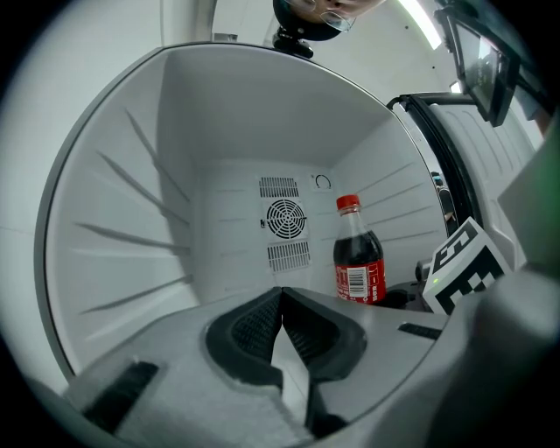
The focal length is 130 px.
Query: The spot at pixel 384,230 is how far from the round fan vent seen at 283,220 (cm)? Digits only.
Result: 21.2
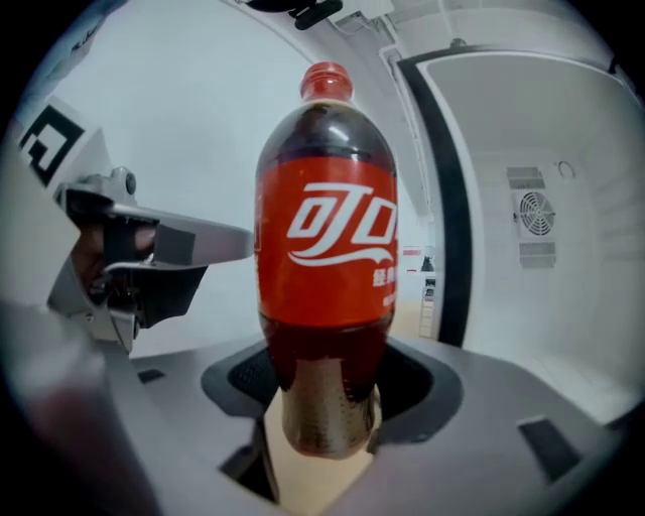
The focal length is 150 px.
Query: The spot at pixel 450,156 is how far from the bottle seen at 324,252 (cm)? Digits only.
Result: 13.7
